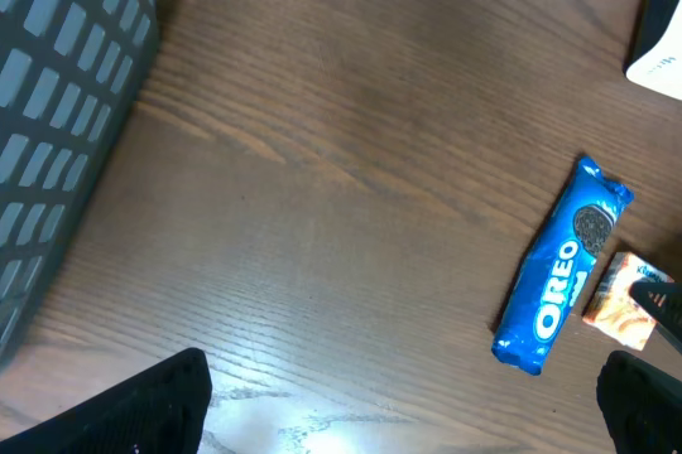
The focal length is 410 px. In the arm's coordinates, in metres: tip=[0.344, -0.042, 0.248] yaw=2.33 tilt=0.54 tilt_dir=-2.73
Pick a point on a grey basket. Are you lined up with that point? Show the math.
Grey basket: pixel (75, 46)
Going straight down, the gripper lands at: (340, 281)
Gap right in the picture ≈ -0.149 m
Gap up in the picture ≈ 0.135 m
Picture right, in the arm's axes = (cos(yaw), sin(yaw)) = (cos(2.33), sin(2.33)) = (-0.688, 0.725)
Picture up, in the arm's axes = (-sin(yaw), cos(yaw)) = (-0.725, -0.688)
Move = gap right * picture right + gap up * picture up = -0.149 * (-0.688, 0.725) + 0.135 * (-0.725, -0.688) = (0.005, -0.201) m
Goal = tip + move = (0.344, -0.042) + (0.005, -0.201) = (0.349, -0.243) m
Distance to move = sqrt(0.005^2 + (-0.201)^2) = 0.201 m
Lined up (within 0.02 m)? 0.201 >= 0.02, so no
